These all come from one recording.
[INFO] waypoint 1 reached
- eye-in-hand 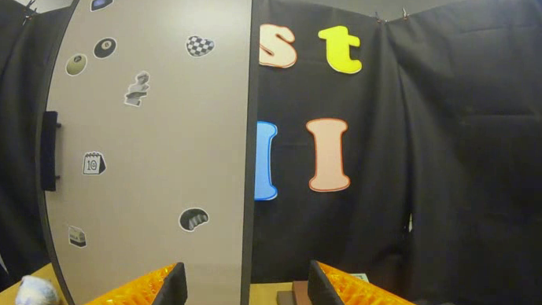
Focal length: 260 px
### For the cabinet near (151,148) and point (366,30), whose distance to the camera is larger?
point (366,30)

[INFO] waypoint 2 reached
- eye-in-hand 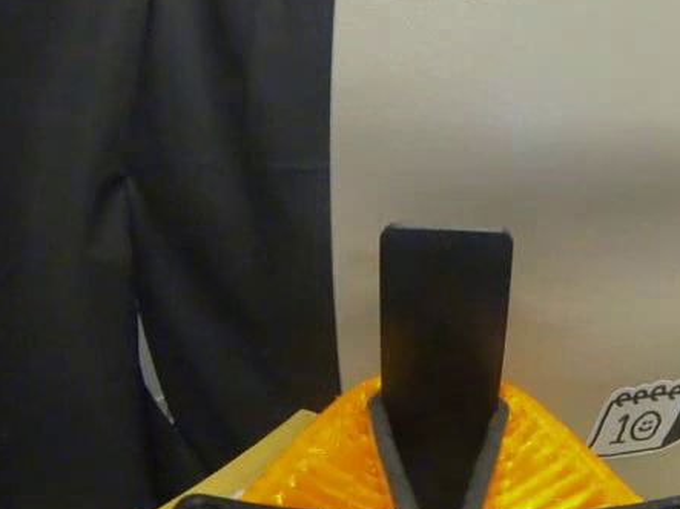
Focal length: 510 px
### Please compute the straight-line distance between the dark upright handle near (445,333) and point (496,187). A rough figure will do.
about 5 cm

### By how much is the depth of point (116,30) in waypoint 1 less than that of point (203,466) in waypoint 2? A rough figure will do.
94 cm

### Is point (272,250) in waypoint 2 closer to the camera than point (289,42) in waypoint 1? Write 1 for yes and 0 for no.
1

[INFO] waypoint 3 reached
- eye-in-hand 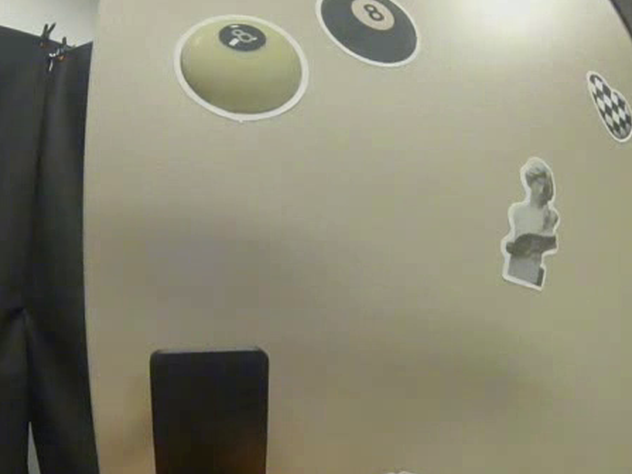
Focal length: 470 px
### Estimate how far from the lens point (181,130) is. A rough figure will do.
about 14 cm

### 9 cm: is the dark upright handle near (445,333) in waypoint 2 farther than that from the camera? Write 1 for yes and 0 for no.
1

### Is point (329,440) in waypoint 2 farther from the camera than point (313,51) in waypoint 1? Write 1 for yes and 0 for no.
0

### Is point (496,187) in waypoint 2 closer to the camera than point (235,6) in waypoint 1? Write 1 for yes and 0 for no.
1

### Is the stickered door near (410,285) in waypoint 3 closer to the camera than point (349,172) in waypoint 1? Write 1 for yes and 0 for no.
1

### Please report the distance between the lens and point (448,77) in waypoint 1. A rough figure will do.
about 71 cm

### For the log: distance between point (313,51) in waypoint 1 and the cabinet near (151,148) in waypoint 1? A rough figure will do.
about 103 cm

